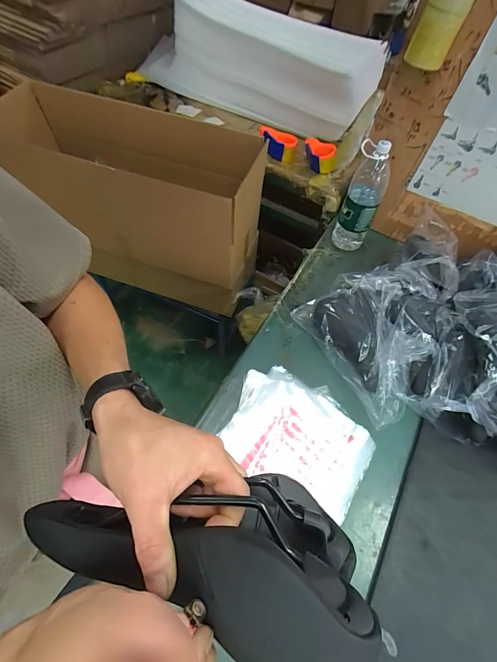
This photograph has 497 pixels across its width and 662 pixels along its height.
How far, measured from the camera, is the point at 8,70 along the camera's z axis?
44.46 inches

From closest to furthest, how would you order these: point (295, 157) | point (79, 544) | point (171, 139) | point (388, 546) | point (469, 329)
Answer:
point (79, 544), point (388, 546), point (469, 329), point (171, 139), point (295, 157)

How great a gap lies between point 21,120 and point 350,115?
1110mm

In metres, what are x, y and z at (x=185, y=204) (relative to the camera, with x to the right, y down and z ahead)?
(-0.166, -0.334, 0.836)

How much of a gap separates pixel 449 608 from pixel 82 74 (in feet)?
6.11

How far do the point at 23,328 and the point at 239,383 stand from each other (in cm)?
53.5

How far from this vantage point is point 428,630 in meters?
0.56

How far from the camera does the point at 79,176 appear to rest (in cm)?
85.2

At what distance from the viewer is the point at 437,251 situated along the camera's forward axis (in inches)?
34.19

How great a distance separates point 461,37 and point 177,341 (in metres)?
1.46

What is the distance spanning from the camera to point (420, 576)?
60.1 cm

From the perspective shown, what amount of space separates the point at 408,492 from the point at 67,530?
2.229ft

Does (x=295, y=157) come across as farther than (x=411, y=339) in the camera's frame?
Yes

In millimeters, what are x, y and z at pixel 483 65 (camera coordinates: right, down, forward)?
(515, -582, 695)

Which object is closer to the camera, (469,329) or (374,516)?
(374,516)

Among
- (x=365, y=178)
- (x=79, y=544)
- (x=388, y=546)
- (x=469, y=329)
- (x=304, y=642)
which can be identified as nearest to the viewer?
(x=304, y=642)

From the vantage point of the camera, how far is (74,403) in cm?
35.3

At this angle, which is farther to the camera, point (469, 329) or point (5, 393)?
point (469, 329)

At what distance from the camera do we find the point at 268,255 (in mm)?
1829

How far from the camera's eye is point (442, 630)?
56.4 cm

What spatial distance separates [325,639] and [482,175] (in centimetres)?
105.5

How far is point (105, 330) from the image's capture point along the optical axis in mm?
339

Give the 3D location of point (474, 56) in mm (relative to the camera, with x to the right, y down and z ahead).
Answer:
(499, -607, 701)
